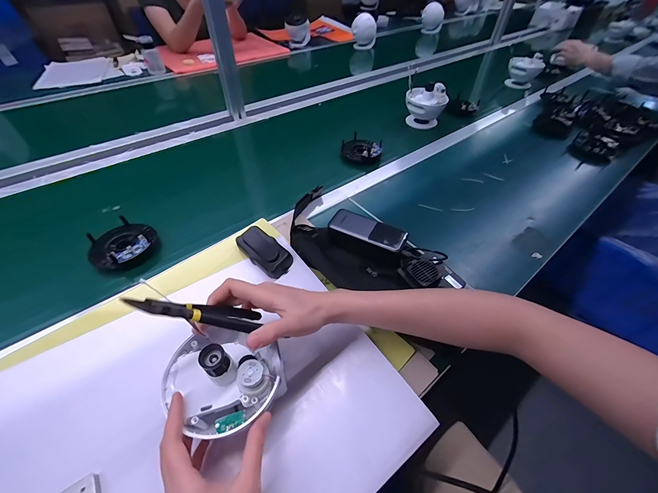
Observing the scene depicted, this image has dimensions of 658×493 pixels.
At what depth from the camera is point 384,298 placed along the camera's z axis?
341mm

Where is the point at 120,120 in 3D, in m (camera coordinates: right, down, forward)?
(-0.974, -0.587, 1.343)

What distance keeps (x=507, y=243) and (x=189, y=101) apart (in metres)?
1.572

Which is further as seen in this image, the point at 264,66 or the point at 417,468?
the point at 264,66

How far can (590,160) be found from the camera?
768 millimetres

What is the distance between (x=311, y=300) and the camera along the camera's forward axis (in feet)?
1.097

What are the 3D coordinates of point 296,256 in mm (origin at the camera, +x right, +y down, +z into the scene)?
(-55, 16, 476)

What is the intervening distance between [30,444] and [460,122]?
1165 mm

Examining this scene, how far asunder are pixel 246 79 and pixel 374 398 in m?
1.594

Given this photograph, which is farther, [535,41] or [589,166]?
[535,41]

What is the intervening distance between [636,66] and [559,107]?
17.41 inches

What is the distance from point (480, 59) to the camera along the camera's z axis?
158.9cm

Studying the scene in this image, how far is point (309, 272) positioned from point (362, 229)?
11.1 centimetres

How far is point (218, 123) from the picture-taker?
840mm

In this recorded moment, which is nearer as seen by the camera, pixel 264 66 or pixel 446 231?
pixel 446 231

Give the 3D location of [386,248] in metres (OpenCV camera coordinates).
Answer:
(0.091, 0.004, 0.450)

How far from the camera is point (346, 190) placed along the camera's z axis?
2.041 ft

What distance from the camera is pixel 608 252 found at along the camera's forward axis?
0.793m

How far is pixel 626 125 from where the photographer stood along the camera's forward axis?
866mm

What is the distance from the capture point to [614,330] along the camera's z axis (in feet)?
2.781

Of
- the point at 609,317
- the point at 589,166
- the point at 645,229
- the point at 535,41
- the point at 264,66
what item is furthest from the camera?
the point at 535,41

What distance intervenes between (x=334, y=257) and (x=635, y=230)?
121.9cm

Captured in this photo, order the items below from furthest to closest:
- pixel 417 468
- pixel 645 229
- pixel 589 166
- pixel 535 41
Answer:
pixel 535 41
pixel 645 229
pixel 589 166
pixel 417 468
